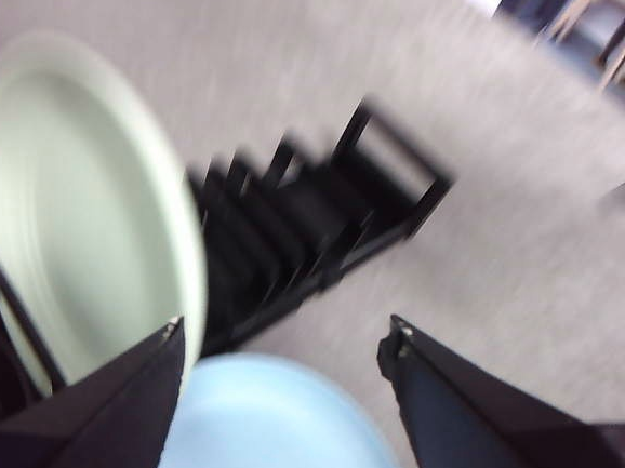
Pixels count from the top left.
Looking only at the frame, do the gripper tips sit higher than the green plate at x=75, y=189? No.
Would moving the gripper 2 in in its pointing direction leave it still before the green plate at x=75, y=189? Yes.
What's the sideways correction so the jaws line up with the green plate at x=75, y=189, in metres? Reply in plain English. Measured left/right from the fingertips, the green plate at x=75, y=189 sits 0.116 m left.
